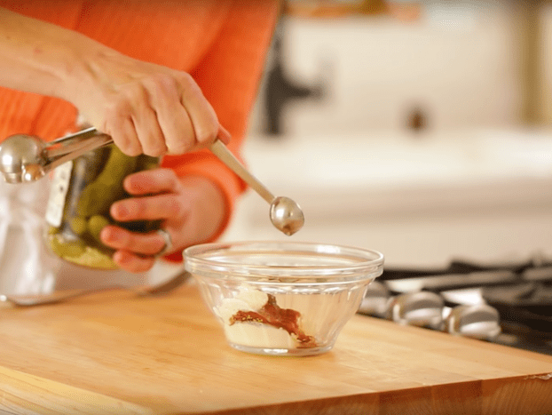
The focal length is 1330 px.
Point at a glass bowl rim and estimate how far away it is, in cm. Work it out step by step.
Location: (289, 271)
Opposite edges: (185, 260), (382, 264)
Apparent size = sqrt((382 - 185)**2 + (264 - 260)**2) = 197 px
Physical size ~ 13.4 cm
Distance = focal length * physical size / apparent size = 1330 * 13.4 / 197 = 90.5 cm
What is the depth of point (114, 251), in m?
1.034
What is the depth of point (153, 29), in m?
1.181
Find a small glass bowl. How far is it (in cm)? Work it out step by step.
Location: (282, 291)
Opposite edges: (201, 290), (364, 293)
Apparent size = sqrt((364 - 201)**2 + (293 - 290)**2) = 163 px
Physical size ~ 11.0 cm
Distance = focal length * physical size / apparent size = 1330 * 11.0 / 163 = 89.8 cm
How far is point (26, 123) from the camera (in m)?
1.138
